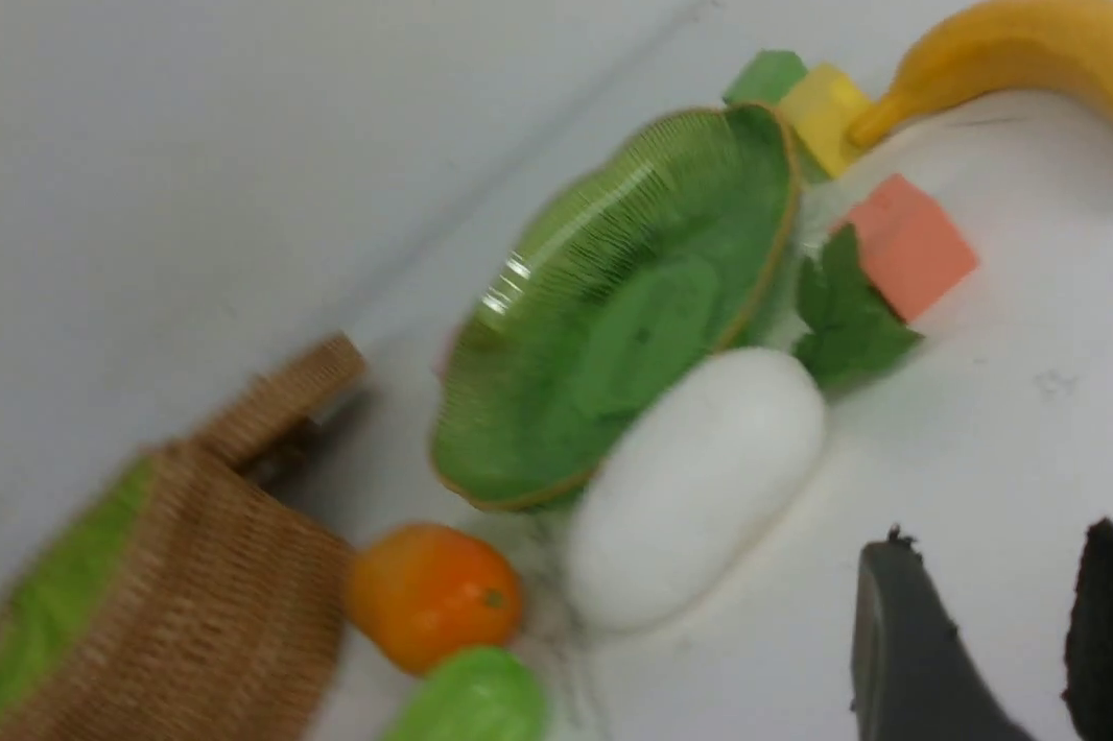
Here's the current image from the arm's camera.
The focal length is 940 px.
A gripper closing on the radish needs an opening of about 6.3 centimeters.
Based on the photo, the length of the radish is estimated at 13.2 centimeters.
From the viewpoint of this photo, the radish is 34.1 centimeters away.
